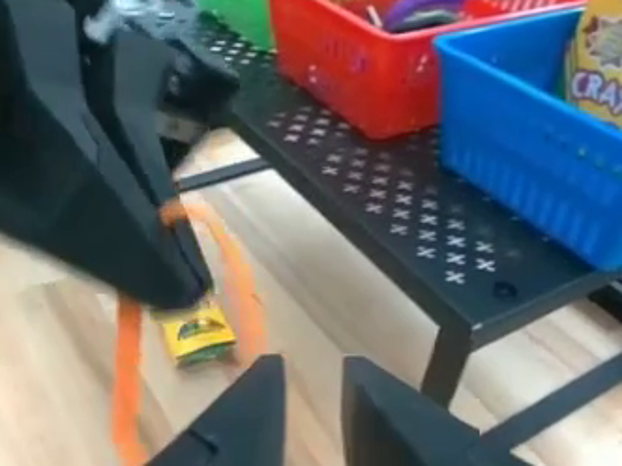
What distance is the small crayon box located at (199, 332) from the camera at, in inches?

13.9 inches

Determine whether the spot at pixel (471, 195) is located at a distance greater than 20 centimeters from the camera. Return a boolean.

true

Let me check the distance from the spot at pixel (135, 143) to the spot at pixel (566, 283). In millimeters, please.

165 millimeters

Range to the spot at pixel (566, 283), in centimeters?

23.1 centimeters

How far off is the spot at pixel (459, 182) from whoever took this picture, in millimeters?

278 millimeters

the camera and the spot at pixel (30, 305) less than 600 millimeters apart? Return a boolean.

true

